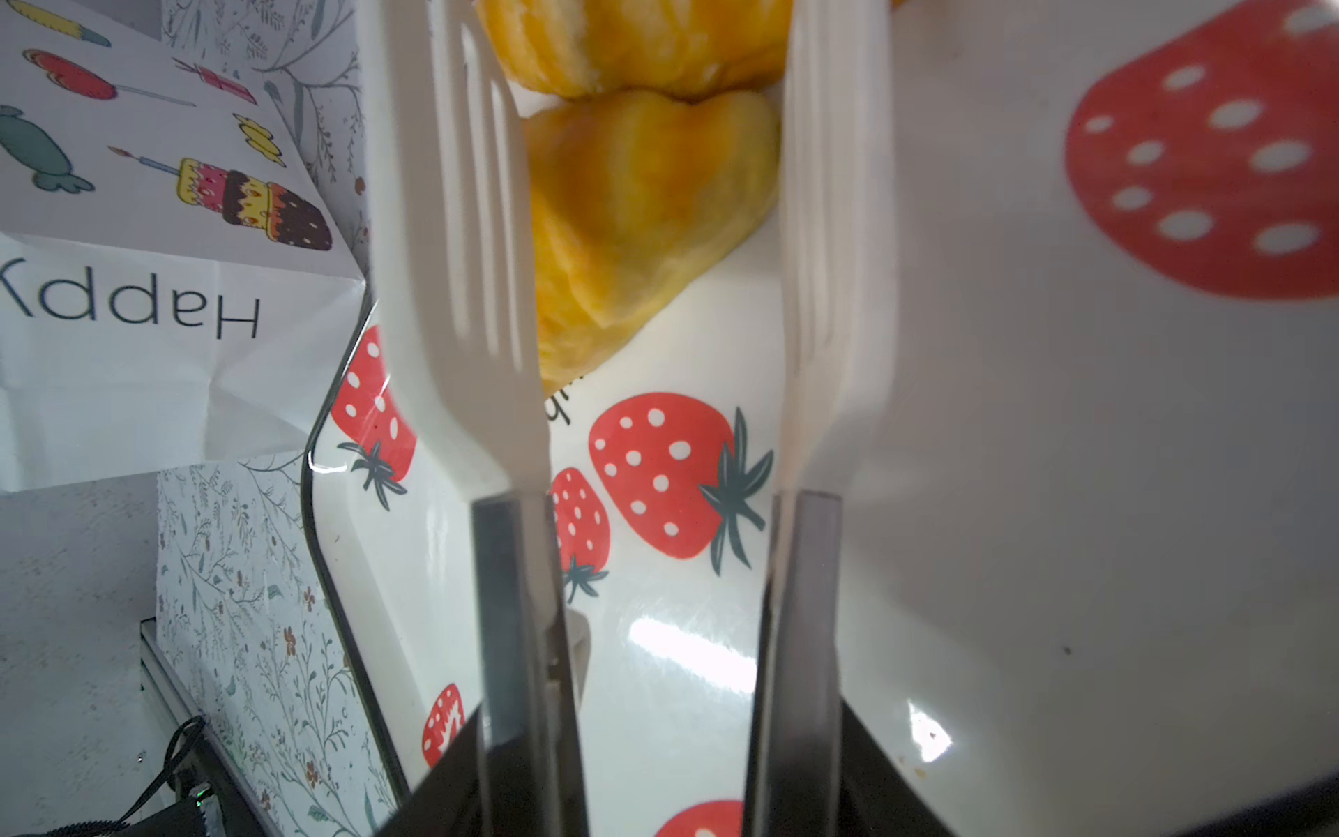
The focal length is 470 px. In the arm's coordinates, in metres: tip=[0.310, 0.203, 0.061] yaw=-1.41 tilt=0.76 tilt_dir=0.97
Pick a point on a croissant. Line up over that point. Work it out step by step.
Croissant: at (653, 172)
Going straight down, the gripper lands at: (748, 605)
Error right in the image ~ -0.009 m
Error up in the image ~ 0.103 m
Image right, in the arm's axes = (cos(yaw), sin(yaw)) = (cos(-1.41), sin(-1.41)) = (0.160, -0.987)
Image up, in the arm's axes = (-sin(yaw), cos(yaw)) = (0.987, 0.160)
Move = error right * image right + error up * image up = -0.009 * (0.160, -0.987) + 0.103 * (0.987, 0.160) = (0.100, 0.025) m
Target = tip + move = (0.310, 0.203) + (0.100, 0.025) = (0.410, 0.228) m
Length of the move = sqrt(0.100**2 + 0.025**2) = 0.103 m
Lined up already (within 0.02 m)? 0.103 >= 0.02, so no
